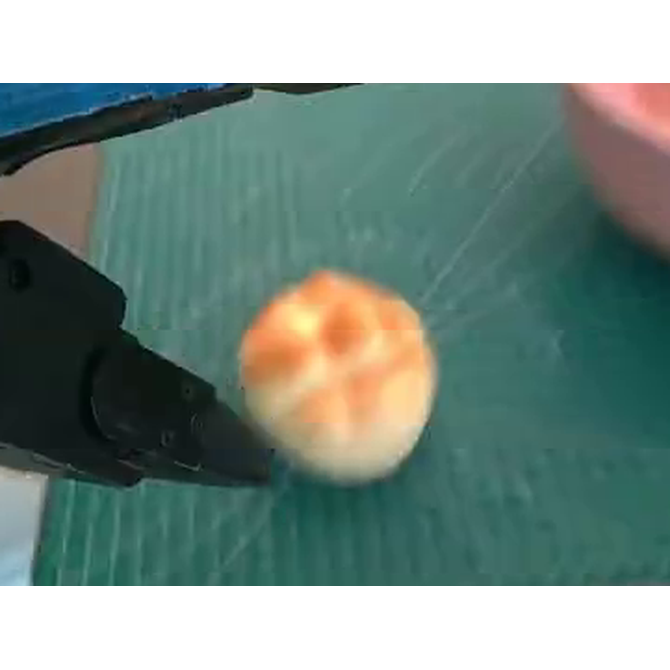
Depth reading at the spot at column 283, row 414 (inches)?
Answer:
about 9.8 inches
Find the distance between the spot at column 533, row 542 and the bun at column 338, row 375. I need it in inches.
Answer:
about 3.8 inches
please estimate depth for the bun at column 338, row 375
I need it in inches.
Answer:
about 9.7 inches
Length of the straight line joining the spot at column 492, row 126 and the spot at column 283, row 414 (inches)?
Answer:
about 9.3 inches
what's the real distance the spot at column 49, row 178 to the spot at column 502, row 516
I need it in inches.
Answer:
about 11.6 inches
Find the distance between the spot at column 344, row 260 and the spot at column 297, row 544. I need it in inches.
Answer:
about 5.5 inches
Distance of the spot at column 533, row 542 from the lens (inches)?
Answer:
about 10.6 inches
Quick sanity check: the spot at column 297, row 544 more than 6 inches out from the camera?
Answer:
yes
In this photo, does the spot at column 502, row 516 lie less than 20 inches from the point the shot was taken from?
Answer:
yes
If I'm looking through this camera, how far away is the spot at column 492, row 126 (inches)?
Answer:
about 15.9 inches
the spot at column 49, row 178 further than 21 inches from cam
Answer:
no
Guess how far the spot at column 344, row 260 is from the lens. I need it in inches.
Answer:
about 13.8 inches
